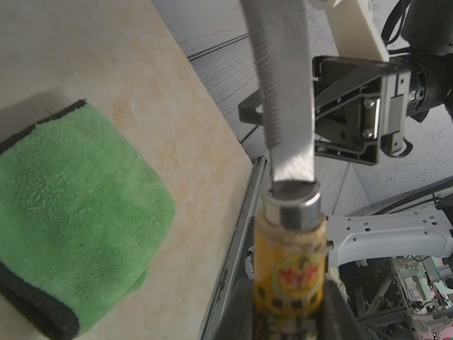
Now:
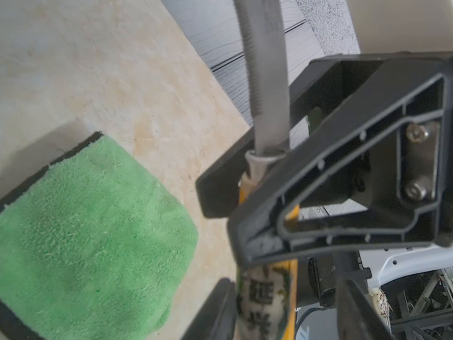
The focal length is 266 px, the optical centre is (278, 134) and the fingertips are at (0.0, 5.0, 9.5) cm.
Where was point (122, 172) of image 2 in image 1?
[106, 139]
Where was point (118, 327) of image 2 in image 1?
[102, 278]
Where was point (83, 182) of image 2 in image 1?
[70, 143]
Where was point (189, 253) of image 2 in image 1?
[167, 221]
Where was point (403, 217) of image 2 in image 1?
[359, 146]
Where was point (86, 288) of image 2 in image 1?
[70, 242]
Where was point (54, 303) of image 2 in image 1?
[38, 254]
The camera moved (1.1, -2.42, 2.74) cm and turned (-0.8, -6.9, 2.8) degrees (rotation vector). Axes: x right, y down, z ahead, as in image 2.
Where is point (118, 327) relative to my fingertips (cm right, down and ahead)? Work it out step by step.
In image 1: (102, 278)
Lens distortion: small
With the camera's turn undone = (102, 278) rotated by (0.8, 6.9, -2.8) degrees = (152, 271)
Shift in y = 271 − 327 = -56 px
Pixels from centre = 271 − 134 = 137 px
Depth = (focal length × move down − pixels from centre × move ahead) ÷ shift = (266 × (-2.42) − 137 × 2.74) ÷ (-56) = (-643.72 − 375.38) ÷ (-56) = -1019.1 ÷ (-56) = 18.2 cm
Right of the camera ≈ -11.1 cm
Down from the camera ≈ 12.4 cm
Offset = (right, down, depth) − fingertips = (-11.1, 12.4, 18.2) − (0.0, 5.0, 9.5) = (-11.1, 7.4, 8.7) cm
If I closed now, would that point be between the fingertips? no
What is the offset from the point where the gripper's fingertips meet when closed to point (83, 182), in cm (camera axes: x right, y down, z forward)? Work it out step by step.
In image 1: (70, 143)
Lens distortion: small, but non-square pixels can throw off triangulation
Depth by eye ≈ 21.6 cm
Right of the camera ≈ -16.0 cm
Down from the camera ≈ 3.6 cm
Offset = (right, down, depth) − fingertips = (-16.0, 3.6, 21.6) − (0.0, 5.0, 9.5) = (-16.0, -1.4, 12.1) cm
If I closed now, would that point be between the fingertips? no
